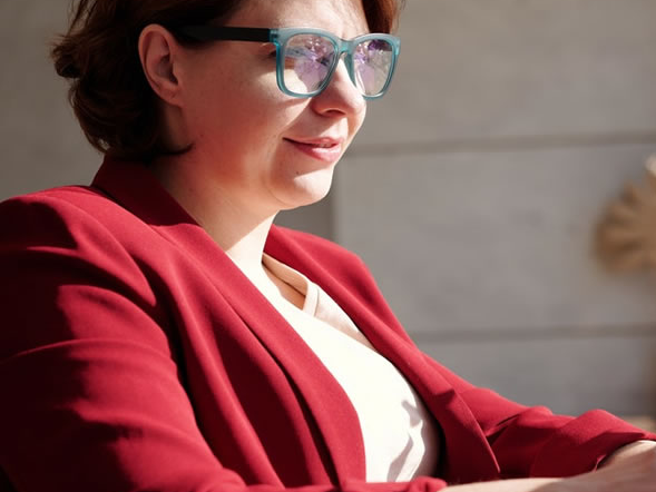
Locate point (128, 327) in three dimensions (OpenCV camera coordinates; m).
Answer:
(-0.17, 0.07, 1.10)

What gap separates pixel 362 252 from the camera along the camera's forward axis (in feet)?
15.9

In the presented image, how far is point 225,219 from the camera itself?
1479 mm

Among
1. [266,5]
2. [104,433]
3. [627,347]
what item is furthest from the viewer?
[627,347]

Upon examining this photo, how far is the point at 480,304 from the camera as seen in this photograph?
15.6ft

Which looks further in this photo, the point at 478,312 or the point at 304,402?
the point at 478,312

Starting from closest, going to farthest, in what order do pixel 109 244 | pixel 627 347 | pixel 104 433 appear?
1. pixel 104 433
2. pixel 109 244
3. pixel 627 347

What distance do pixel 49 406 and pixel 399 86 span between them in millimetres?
3882

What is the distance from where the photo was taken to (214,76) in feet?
4.68

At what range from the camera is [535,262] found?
4.74 metres

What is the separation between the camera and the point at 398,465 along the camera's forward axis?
1376 mm

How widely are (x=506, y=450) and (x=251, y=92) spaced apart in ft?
1.79

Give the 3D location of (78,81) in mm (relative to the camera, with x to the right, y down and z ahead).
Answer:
(-313, -207, 1594)

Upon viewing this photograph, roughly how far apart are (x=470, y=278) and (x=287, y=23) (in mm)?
3419

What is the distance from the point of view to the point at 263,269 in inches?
63.2

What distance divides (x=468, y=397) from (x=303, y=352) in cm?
43

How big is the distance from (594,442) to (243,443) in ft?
1.51

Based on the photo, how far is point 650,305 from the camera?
469cm

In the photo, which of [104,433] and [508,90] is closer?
[104,433]

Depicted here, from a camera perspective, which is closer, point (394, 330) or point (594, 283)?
point (394, 330)

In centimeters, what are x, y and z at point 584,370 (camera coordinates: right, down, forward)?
(98, 47, 470)

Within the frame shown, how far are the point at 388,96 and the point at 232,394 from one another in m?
3.63

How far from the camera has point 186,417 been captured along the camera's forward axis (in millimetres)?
1048
